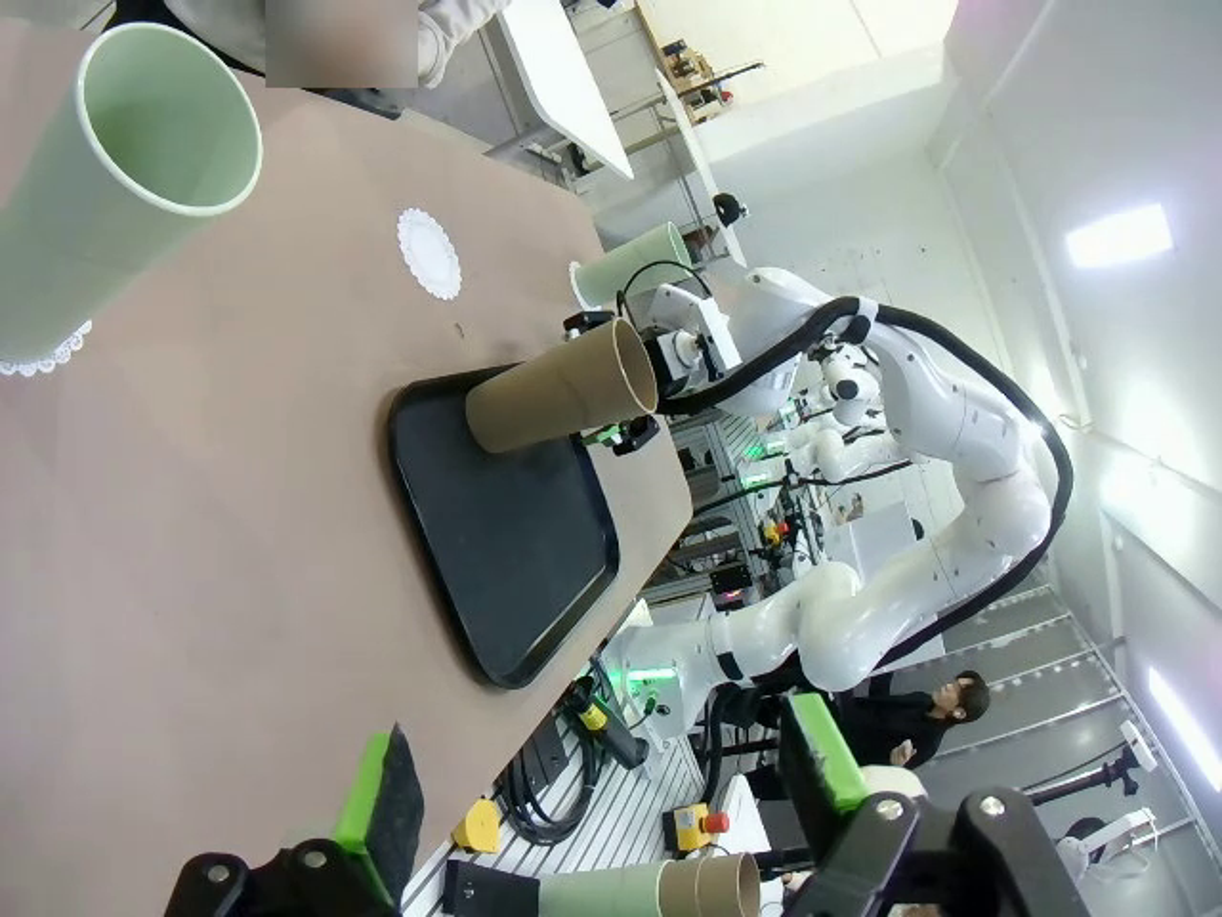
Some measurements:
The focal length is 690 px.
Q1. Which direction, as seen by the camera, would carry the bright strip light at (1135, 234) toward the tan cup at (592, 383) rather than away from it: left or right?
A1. Left

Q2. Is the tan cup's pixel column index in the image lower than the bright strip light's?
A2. Yes

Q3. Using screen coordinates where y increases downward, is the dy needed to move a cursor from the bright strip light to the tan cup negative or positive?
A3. Positive

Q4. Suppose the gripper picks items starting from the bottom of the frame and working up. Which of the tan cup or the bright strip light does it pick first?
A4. The tan cup

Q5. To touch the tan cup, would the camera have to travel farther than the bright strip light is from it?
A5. No

